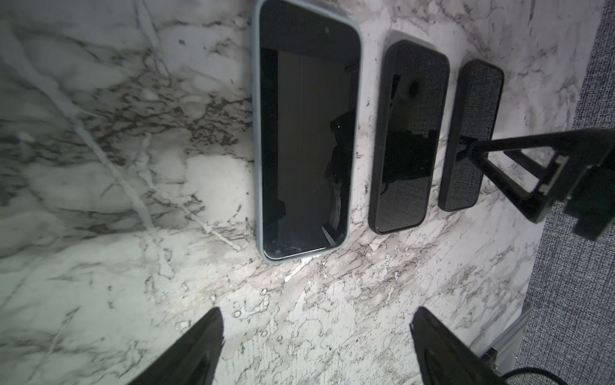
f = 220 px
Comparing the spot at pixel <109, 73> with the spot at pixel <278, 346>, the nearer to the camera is the spot at pixel <109, 73>.
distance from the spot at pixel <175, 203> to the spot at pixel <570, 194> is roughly 25.7 centimeters
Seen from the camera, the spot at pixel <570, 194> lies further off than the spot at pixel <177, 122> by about 3.5 centimeters.
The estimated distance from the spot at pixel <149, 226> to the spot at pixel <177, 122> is 5.5 centimeters.
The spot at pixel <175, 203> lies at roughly 12.1 centimeters from the camera.
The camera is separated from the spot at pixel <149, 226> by 11.7 centimeters.
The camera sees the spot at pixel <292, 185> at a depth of 14.3 centimeters.
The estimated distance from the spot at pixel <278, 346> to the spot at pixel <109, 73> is 19.6 centimeters.
